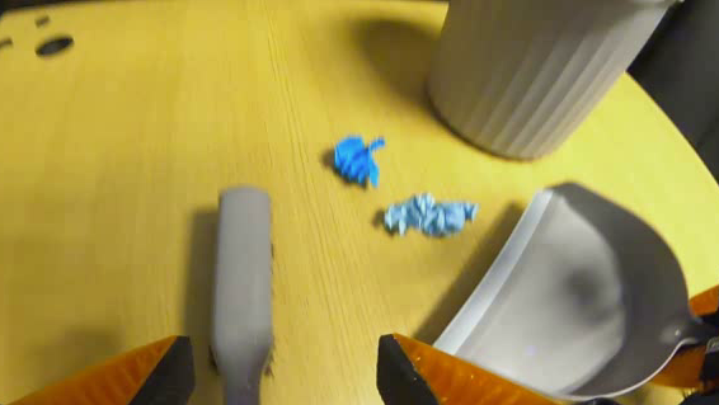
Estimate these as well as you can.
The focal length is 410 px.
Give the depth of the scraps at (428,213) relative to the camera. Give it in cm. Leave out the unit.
32.1
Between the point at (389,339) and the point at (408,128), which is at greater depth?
point at (408,128)
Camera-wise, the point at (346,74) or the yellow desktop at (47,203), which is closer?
yellow desktop at (47,203)
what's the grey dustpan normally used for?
collecting swept-up debris
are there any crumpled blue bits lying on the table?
yes, two
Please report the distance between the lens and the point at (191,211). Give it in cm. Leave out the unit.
27.9
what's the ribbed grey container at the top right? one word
bin
